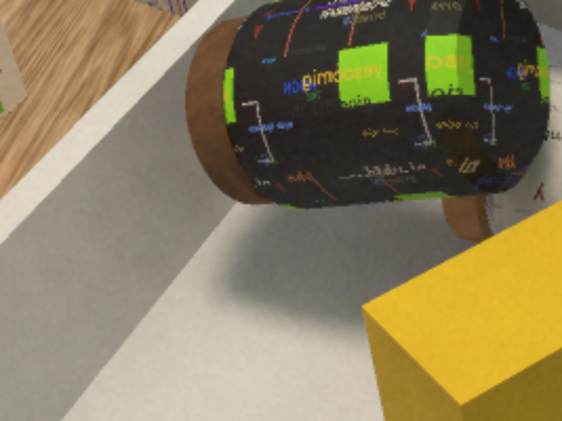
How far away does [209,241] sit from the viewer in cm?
50.7

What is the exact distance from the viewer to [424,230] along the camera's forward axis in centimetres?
49.0

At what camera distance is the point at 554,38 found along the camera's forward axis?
57.1cm

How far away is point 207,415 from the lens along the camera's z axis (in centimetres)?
43.9

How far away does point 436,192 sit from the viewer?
1.301 feet

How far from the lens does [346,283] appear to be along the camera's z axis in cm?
47.6

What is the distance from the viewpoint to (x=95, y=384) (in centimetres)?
45.9
